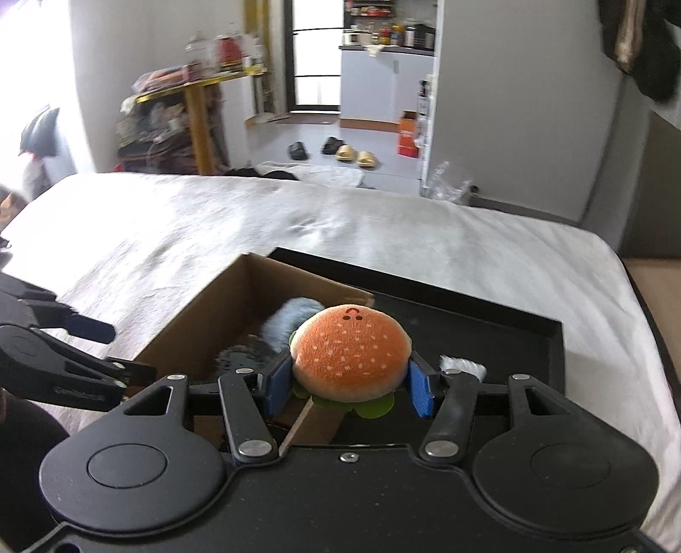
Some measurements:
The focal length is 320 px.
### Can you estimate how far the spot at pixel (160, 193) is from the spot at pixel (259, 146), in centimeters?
170.7 cm.

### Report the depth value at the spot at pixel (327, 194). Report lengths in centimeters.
63.9 cm.

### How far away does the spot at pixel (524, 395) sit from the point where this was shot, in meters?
0.074 m.

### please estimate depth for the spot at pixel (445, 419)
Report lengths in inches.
2.7 in.

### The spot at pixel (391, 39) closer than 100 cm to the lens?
No.

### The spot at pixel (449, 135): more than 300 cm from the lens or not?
No.

